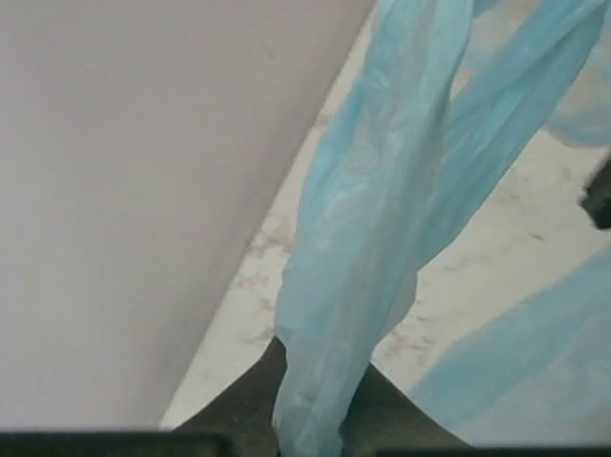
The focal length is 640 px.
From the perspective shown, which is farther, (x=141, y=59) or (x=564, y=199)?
(x=141, y=59)

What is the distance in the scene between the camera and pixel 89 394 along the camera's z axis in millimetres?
583

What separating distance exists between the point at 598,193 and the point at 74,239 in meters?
0.47

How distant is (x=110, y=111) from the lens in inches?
22.55

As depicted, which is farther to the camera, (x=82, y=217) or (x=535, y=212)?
(x=82, y=217)

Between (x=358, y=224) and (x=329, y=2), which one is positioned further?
(x=329, y=2)

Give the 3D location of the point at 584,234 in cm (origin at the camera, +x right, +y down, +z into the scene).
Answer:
(21.2, 0.4, 47.9)

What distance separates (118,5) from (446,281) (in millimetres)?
372

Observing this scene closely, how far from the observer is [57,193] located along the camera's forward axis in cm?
54.5

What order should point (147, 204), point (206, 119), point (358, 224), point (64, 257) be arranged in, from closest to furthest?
point (358, 224)
point (64, 257)
point (147, 204)
point (206, 119)

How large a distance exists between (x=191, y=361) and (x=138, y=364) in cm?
5.3

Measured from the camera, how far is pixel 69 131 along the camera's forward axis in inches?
21.57

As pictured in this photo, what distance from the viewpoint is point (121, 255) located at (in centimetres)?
59.4

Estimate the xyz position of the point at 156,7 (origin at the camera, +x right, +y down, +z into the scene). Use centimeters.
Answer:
(-13.8, -20.4, 59.7)

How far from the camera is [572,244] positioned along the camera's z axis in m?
0.48

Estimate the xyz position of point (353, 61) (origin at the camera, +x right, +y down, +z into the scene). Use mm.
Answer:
(58, -198, 761)

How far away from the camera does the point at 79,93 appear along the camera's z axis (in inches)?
21.69

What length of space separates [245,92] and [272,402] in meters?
0.62

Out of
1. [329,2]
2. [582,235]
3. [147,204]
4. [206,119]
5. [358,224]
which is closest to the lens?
[358,224]

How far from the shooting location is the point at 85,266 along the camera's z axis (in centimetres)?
56.9

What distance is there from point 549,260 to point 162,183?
0.36 m

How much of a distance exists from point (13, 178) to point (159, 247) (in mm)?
153

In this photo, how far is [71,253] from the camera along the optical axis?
559 millimetres
